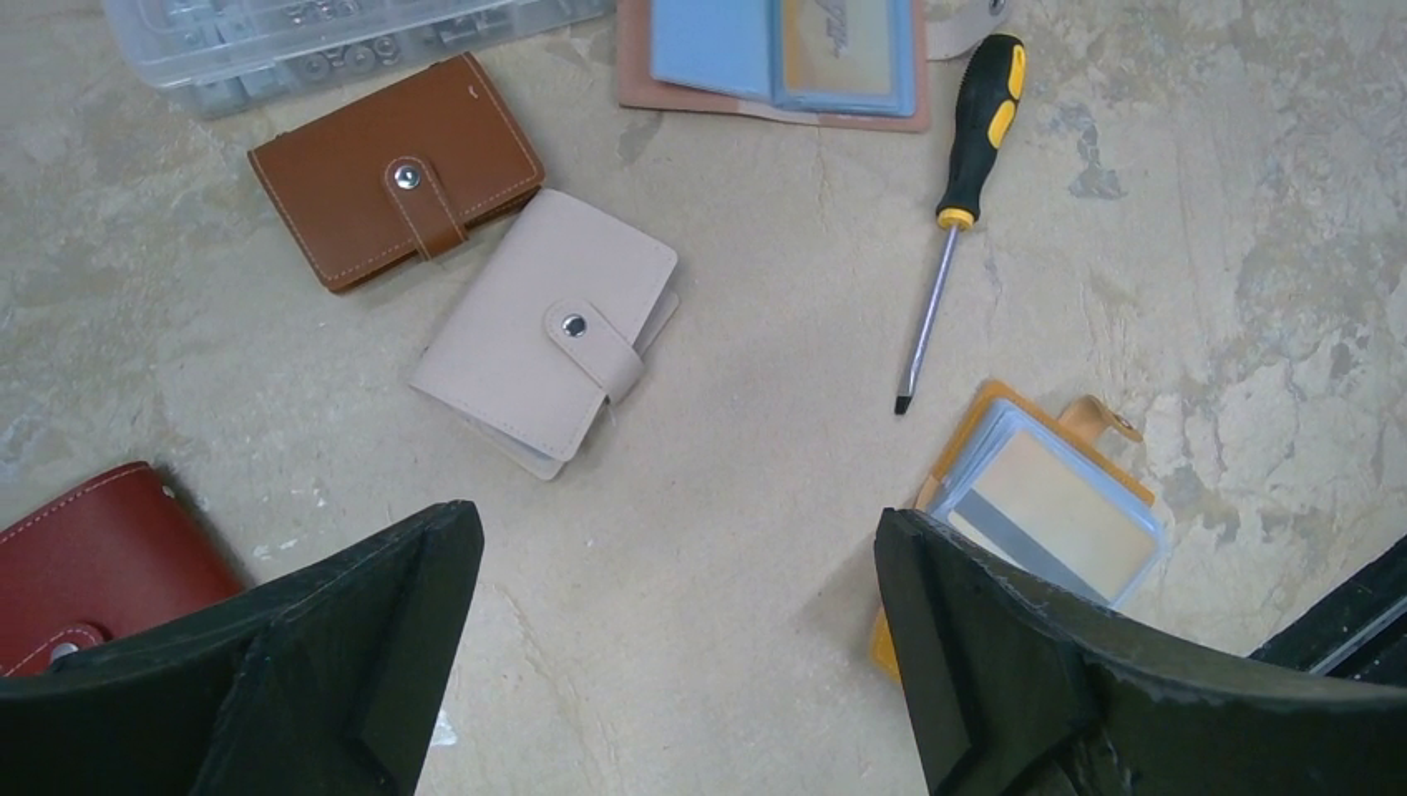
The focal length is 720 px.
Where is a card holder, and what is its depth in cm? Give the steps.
Position in the image: (559, 315)
Edge pixels: (484, 433), (628, 226)
Size in pixels = √((628 - 484)² + (433 - 226)²) = 252 px
True size ≈ 10.8 cm
Distance from the camera = focal length × true size / size in pixels = 720 × 10.8 / 252 = 30.9 cm
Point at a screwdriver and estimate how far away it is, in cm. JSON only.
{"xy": [989, 92], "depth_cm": 34.6}
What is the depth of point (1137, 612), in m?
0.350
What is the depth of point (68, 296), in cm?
29.4
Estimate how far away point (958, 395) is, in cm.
35.0
